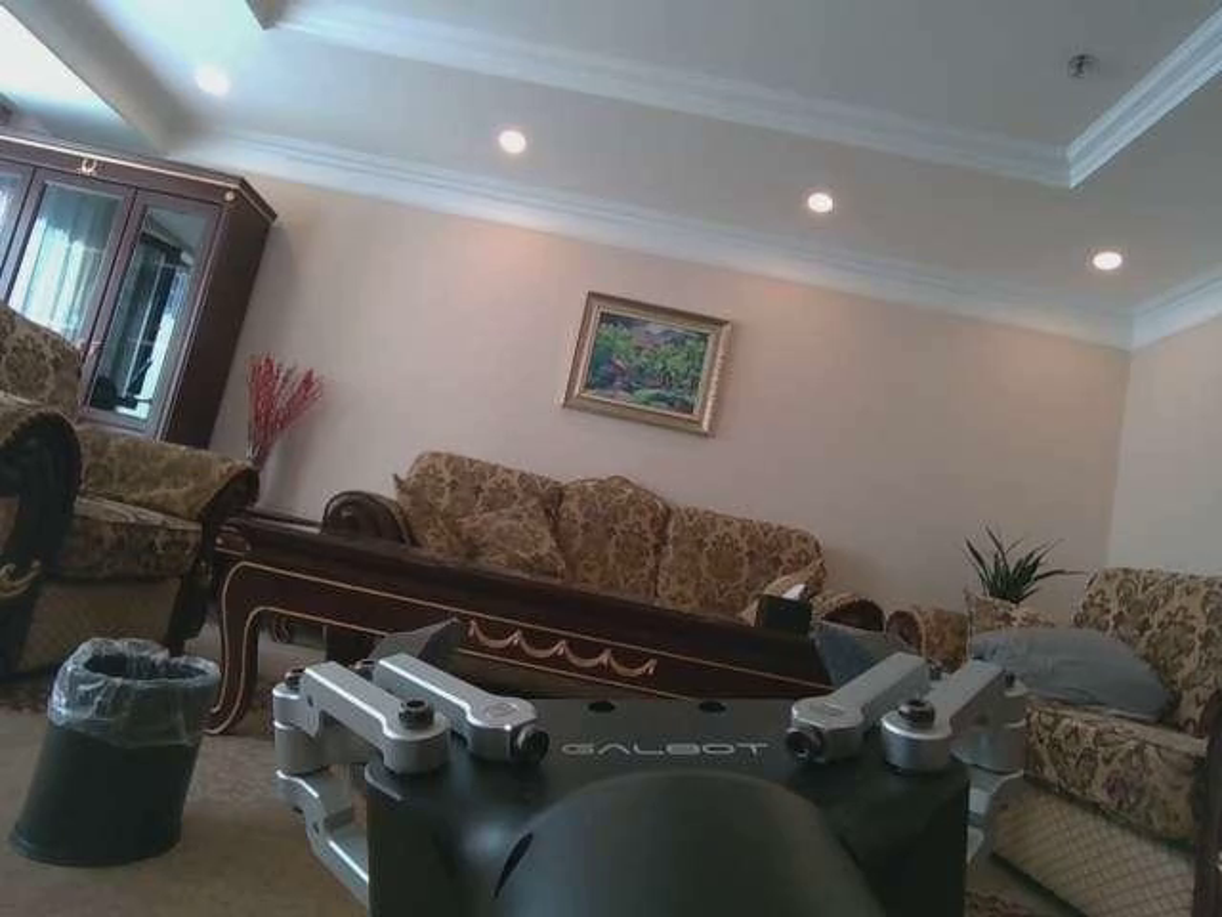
> Please tell me how long the trash bin is. Tell me briefly.
Around 36 cm long.
> What's the range from the camera to the trash bin? Tell me briefly.
I'd say 109 cm.
